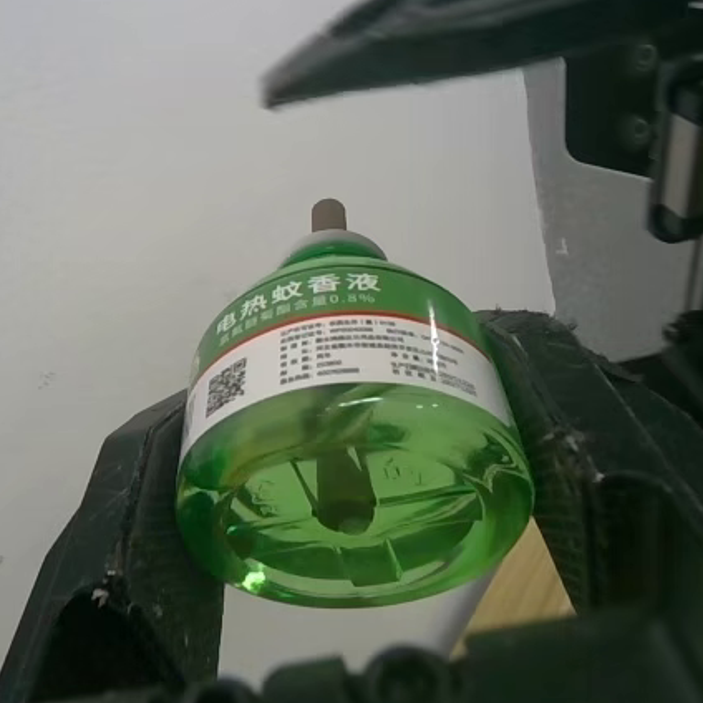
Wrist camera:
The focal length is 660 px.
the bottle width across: 47 mm
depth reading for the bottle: 73 mm
